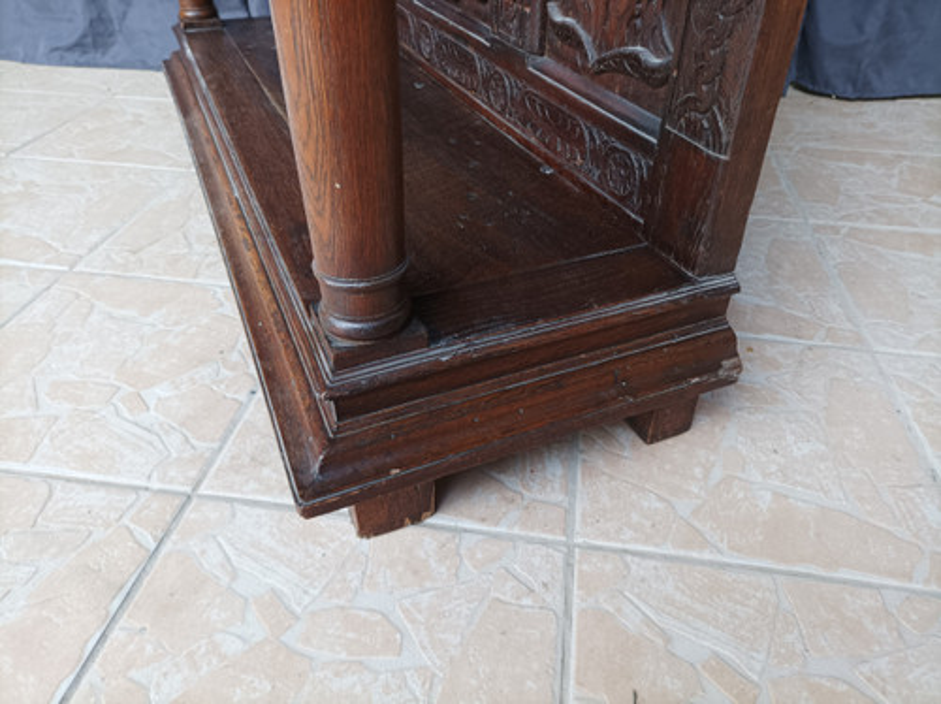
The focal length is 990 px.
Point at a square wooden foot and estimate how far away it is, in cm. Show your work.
Position in the image: (394, 511)
Edge pixels: (354, 524), (433, 496)
Apparent size = sqrt((433 - 354)^2 + (524 - 496)^2) = 84 px
Real size ≈ 7.7 cm
Depth = focal length * real size / apparent size = 990 * 7.7 / 84 = 90.8 cm
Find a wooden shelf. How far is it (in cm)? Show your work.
Position in the image: (471, 287)
Edge pixels: (194, 157), (691, 411)
Apparent size = sqrt((691 - 194)^2 + (411 - 157)^2) = 558 px
Real size ≈ 52.6 cm
Depth = focal length * real size / apparent size = 990 * 52.6 / 558 = 93.3 cm
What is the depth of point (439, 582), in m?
0.881
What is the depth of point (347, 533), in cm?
91.9
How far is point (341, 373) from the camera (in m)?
0.820
